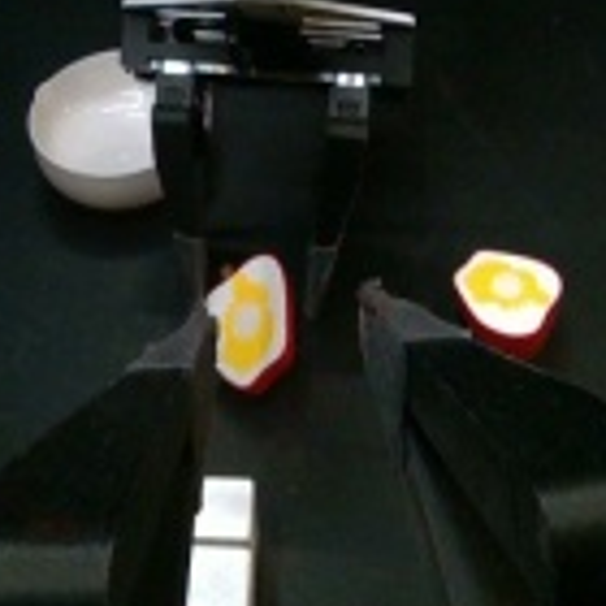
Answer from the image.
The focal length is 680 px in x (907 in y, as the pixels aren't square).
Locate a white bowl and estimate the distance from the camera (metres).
(97, 127), 0.519 m
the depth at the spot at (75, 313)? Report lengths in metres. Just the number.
0.427
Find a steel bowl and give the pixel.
can't see any steel bowl
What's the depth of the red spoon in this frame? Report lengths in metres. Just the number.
not visible
